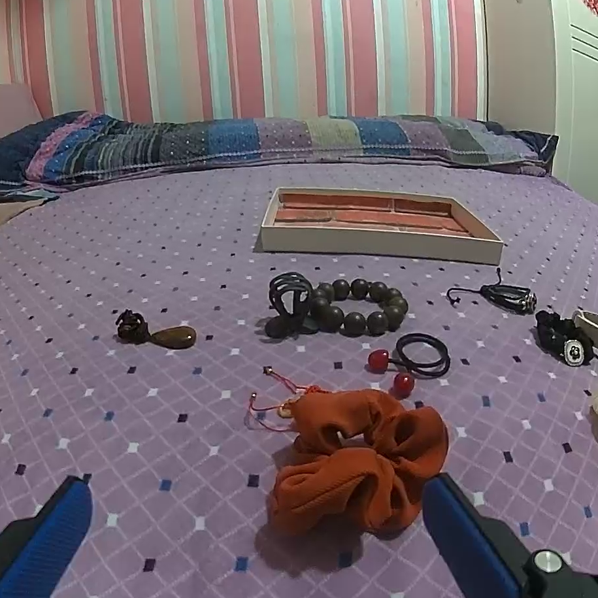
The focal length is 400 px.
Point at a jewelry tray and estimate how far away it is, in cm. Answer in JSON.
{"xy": [368, 231], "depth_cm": 47.8}
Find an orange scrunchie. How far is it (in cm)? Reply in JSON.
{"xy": [371, 485], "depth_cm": 16.4}
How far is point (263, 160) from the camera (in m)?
1.148
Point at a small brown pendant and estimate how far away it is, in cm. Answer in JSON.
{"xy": [172, 338], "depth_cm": 33.4}
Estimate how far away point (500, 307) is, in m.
0.363
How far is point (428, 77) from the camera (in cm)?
144.9
